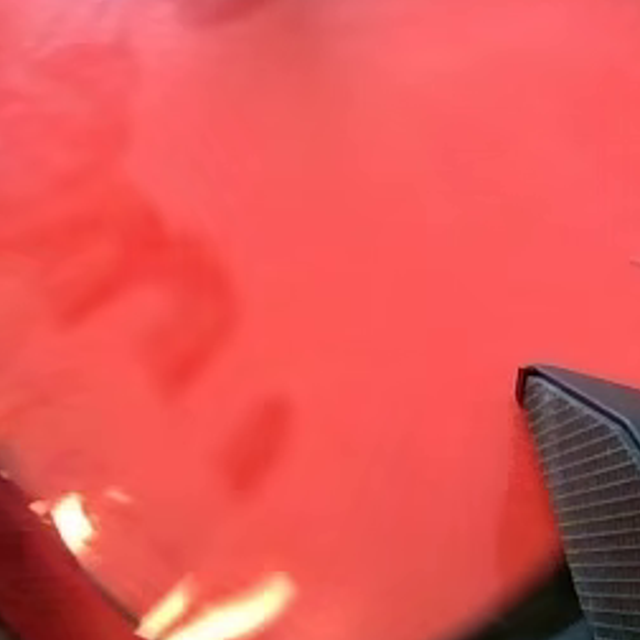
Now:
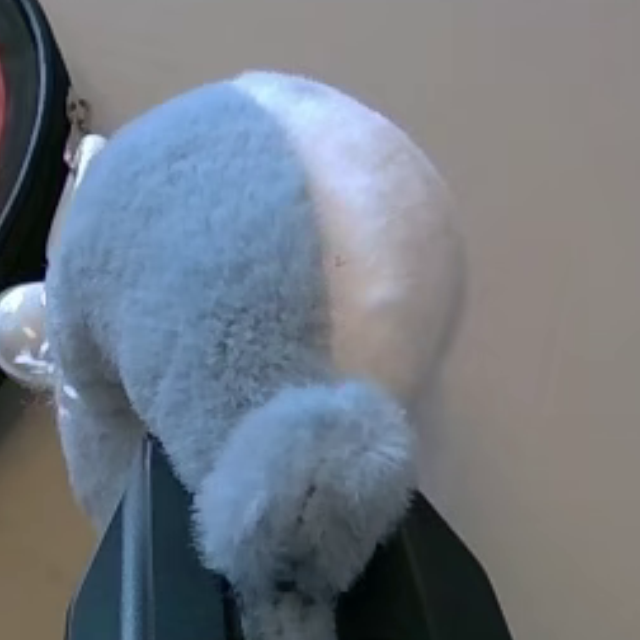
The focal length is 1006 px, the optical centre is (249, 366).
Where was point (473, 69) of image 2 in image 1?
out of view
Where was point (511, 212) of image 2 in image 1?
out of view
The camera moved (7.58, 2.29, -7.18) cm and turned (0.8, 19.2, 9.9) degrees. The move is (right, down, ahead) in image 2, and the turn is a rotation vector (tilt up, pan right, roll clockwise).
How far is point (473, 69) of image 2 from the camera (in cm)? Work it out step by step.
Match in image 1: out of view, so can't triangulate
Estimated depth ≈ 26.5 cm
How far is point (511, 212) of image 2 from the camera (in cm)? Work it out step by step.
Match in image 1: out of view, so can't triangulate
Estimated depth ≈ 24.7 cm
